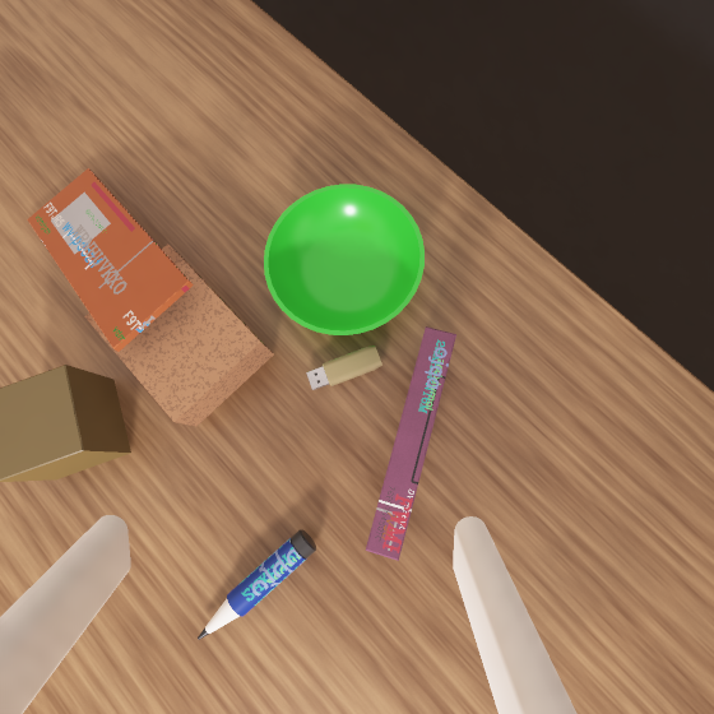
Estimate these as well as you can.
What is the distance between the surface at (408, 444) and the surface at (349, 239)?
158 mm.
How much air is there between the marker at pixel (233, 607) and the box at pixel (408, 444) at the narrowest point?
34 mm.
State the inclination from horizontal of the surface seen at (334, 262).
0°.
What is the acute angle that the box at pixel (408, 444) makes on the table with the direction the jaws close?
74°.
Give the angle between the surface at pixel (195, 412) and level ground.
89°.
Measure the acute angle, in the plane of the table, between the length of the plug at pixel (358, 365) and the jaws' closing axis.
21°.
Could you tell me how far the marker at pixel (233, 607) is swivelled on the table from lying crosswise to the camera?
41°.
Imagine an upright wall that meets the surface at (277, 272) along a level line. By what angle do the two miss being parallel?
30°.
